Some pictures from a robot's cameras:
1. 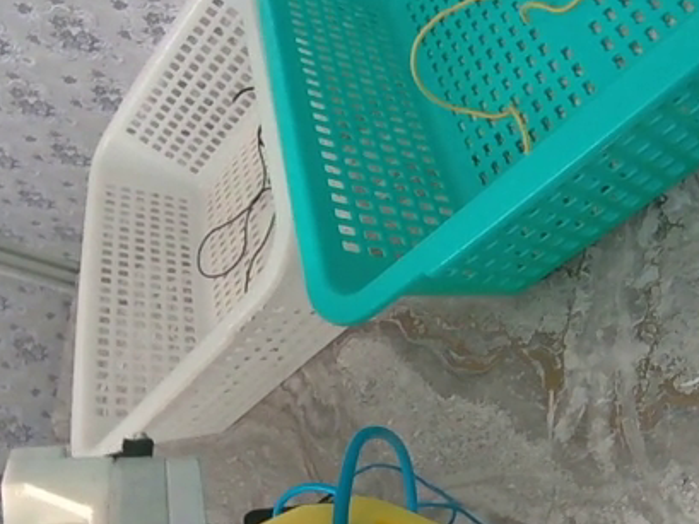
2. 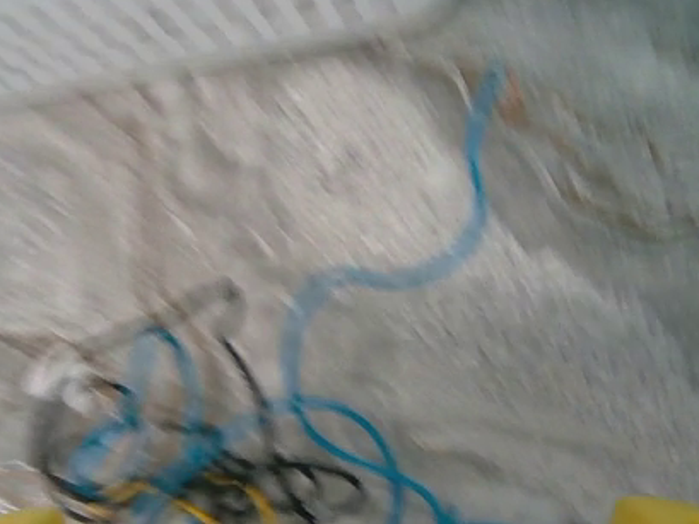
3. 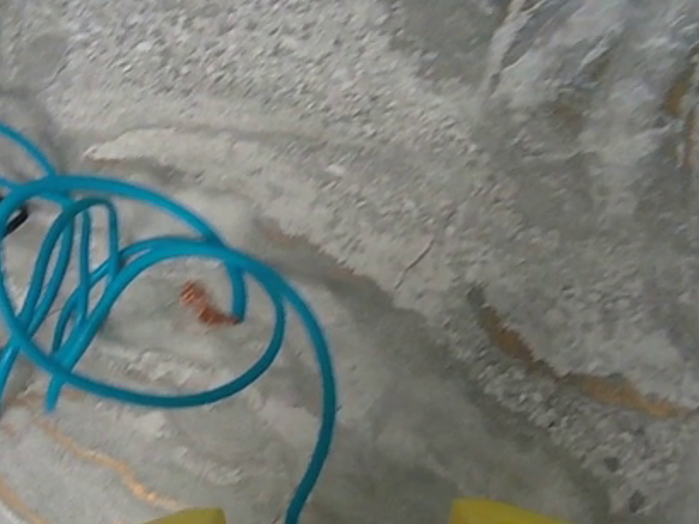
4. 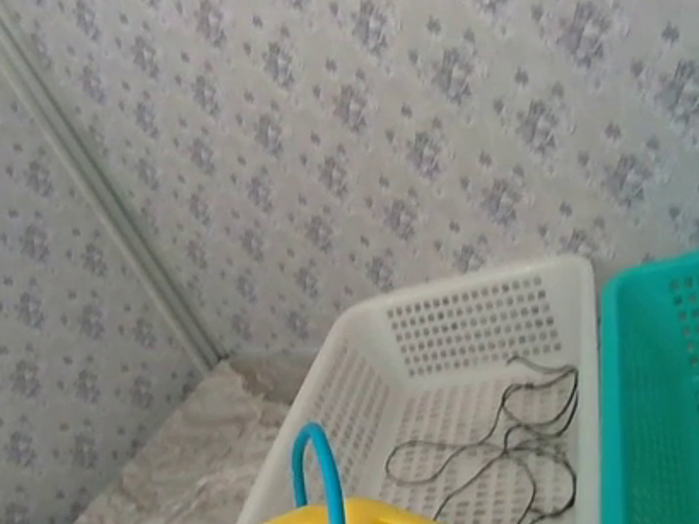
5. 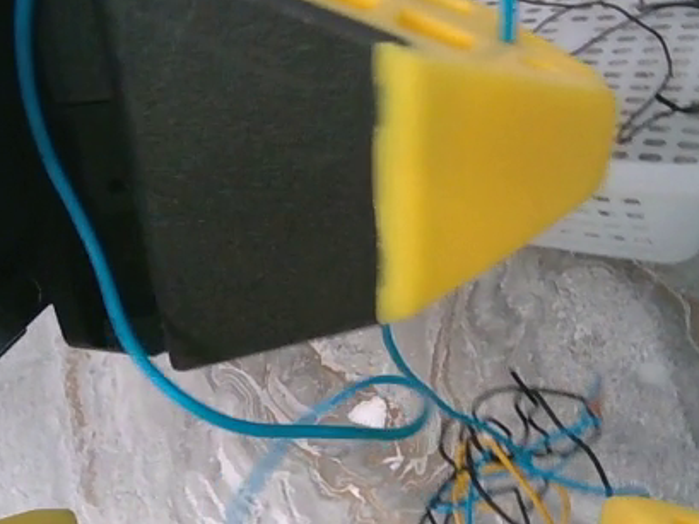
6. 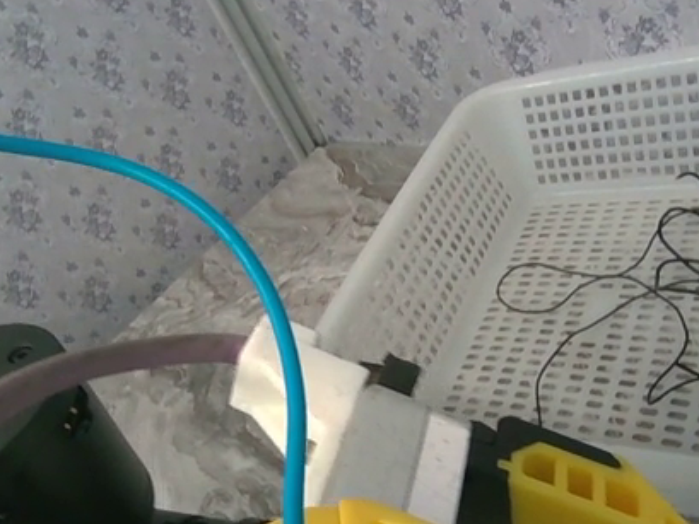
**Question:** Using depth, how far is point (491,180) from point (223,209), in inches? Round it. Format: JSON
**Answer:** {"result_in": 17}

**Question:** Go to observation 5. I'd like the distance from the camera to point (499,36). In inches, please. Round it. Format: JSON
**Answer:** {"result_in": 4}

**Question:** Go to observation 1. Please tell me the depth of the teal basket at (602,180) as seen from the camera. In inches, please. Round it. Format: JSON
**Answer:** {"result_in": 10}

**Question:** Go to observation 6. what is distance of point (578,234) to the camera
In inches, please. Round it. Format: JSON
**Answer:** {"result_in": 21}

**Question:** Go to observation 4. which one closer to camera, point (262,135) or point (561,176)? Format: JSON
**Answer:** {"result": "point (561,176)"}

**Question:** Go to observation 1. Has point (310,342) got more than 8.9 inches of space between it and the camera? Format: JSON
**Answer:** {"result": true}

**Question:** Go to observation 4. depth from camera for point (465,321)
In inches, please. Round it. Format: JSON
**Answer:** {"result_in": 27}

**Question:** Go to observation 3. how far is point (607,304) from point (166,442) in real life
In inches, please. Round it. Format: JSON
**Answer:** {"result_in": 3}

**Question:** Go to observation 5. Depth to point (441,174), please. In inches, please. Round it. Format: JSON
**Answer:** {"result_in": 3}

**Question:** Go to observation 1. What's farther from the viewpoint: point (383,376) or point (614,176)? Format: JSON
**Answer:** {"result": "point (383,376)"}

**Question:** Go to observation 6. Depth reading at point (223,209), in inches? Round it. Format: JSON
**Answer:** {"result_in": 35}

